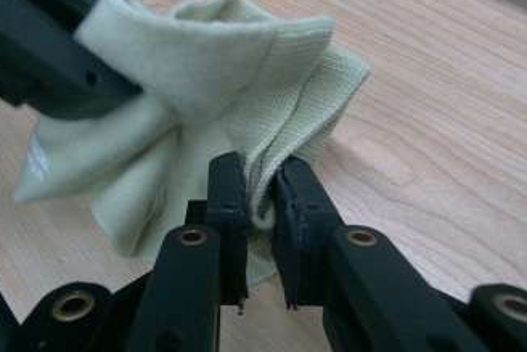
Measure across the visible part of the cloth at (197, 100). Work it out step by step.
Physical size ~ 8.4 cm
Endpoints: (125, 254), (246, 0)
Size in the image = sqrt((246 - 125)**2 + (254 - 0)**2) = 281 px
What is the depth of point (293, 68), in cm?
8.0
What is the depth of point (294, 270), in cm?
6.7
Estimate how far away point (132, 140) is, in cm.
8.9
